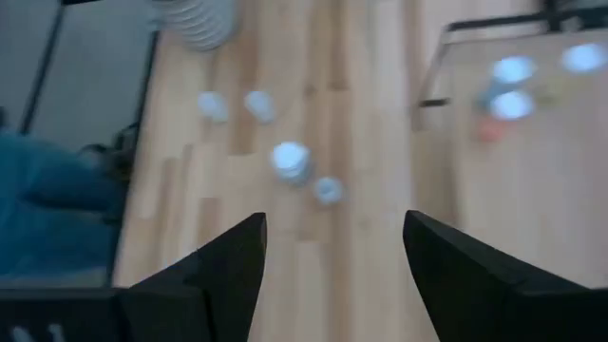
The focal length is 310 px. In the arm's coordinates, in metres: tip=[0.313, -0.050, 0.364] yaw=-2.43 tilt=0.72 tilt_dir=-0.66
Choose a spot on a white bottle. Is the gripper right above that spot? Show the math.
White bottle: pixel (290, 157)
Going straight down, the gripper lands at: (359, 270)
Offset right in the image ≈ -0.088 m
Offset up in the image ≈ 0.150 m
Image right, in the arm's axes = (cos(yaw), sin(yaw)) = (cos(-2.43), sin(-2.43)) = (-0.757, -0.653)
Image up, in the arm's axes = (-sin(yaw), cos(yaw)) = (0.653, -0.757)
Move = offset right * image right + offset up * image up = -0.088 * (-0.757, -0.653) + 0.150 * (0.653, -0.757) = (0.165, -0.056) m
New position = tip + move = (0.313, -0.050) + (0.165, -0.056) = (0.478, -0.106) m
Distance to move = sqrt(0.165^2 + (-0.056)^2) = 0.174 m
Lined up (within 0.02 m)? 0.174 >= 0.02, so no
